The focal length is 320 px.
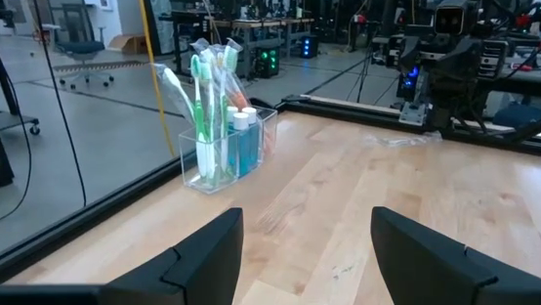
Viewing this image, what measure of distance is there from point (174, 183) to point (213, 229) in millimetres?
406

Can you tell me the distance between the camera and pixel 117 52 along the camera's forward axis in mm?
5554

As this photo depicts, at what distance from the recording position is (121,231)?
0.369 m

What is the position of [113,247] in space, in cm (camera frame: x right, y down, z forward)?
(-17.1, 10.4, 34.2)

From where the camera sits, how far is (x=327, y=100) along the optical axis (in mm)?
879

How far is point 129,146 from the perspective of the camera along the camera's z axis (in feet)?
8.523

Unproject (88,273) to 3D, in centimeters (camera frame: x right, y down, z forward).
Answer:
(-17.9, 11.9, 30.8)

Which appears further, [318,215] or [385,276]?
[318,215]

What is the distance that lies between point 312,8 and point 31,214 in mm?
4784

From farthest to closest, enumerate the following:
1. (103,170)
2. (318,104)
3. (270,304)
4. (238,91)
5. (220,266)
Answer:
(103,170) → (318,104) → (238,91) → (270,304) → (220,266)

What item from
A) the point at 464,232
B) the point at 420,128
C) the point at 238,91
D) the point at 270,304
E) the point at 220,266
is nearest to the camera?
the point at 220,266

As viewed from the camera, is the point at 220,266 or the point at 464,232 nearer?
the point at 220,266

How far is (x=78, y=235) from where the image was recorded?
35.6cm

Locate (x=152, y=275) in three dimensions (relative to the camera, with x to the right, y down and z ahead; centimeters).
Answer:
(-2.3, 2.4, 6.1)

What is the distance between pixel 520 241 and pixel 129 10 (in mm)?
6381

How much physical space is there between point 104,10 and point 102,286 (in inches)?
253.22

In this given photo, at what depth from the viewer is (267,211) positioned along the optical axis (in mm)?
413

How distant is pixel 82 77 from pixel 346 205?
5158 mm

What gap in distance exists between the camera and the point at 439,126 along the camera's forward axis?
0.679 metres

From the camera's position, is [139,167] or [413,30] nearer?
[413,30]

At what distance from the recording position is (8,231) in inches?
62.53

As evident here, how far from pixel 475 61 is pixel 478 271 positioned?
0.519m

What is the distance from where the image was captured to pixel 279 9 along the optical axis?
4.967 m
